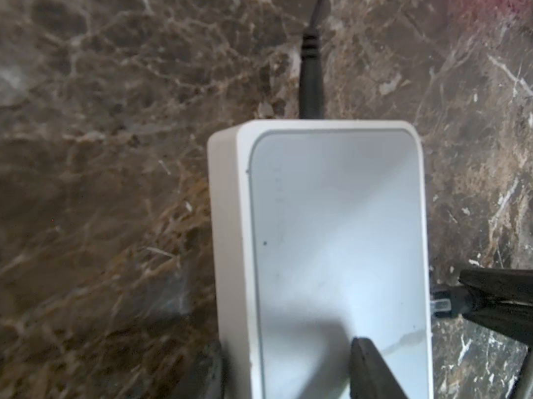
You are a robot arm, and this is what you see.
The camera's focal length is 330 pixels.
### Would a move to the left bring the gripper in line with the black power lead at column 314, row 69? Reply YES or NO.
NO

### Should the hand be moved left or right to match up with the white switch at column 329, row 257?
right

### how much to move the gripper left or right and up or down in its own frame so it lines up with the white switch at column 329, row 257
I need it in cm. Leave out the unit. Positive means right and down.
1.3, -2.7

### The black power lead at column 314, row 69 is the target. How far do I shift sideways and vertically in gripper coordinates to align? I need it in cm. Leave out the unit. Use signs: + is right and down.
1.1, -6.6

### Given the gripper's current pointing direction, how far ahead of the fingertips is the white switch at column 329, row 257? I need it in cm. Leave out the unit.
1.0

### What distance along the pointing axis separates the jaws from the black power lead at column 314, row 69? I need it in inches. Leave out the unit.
2.1

